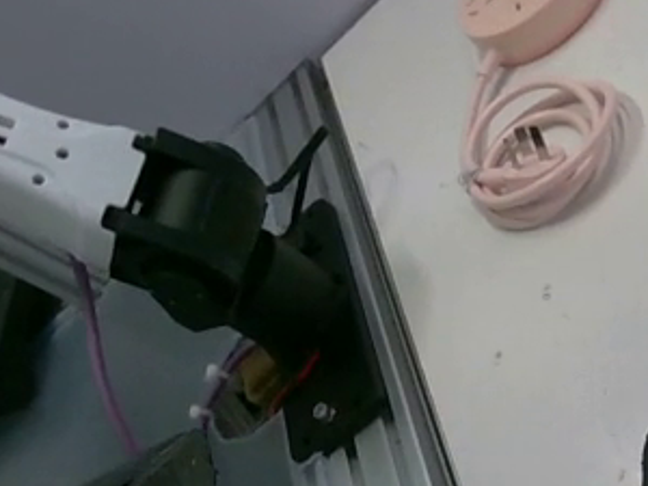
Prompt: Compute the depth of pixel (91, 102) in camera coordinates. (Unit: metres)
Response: 0.77 m

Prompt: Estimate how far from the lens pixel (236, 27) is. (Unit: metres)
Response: 0.75 m

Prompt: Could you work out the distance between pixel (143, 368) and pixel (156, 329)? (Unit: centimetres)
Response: 4 cm

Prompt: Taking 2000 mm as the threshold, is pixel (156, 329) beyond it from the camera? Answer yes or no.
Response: no

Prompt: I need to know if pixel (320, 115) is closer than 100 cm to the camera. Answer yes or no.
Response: yes

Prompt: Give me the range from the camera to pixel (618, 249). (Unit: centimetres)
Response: 41 cm

